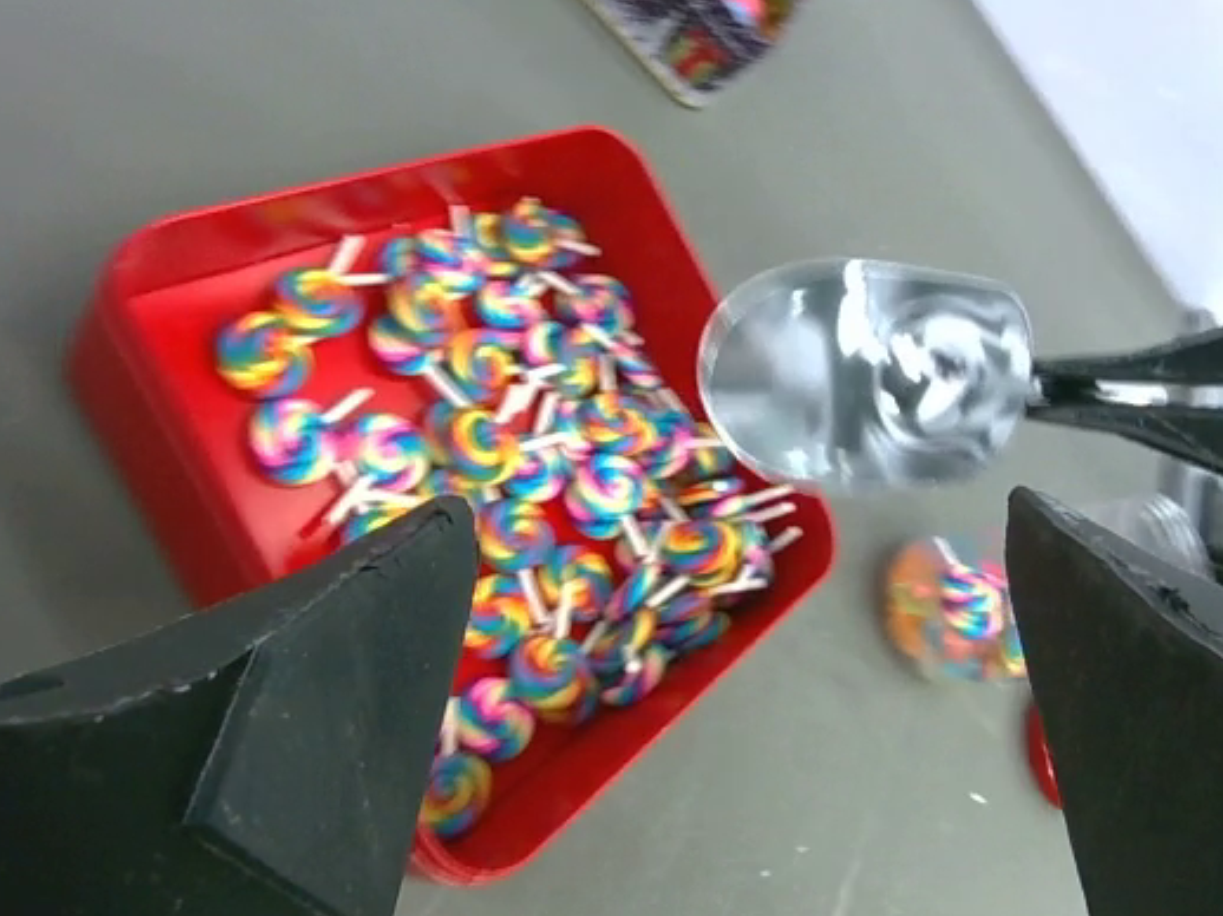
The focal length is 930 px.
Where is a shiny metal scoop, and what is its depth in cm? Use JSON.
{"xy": [855, 376], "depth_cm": 23.6}
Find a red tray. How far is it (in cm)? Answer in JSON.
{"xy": [194, 270], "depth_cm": 26.6}
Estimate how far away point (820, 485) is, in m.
0.24
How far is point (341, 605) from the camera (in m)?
0.10
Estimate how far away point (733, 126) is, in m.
0.48
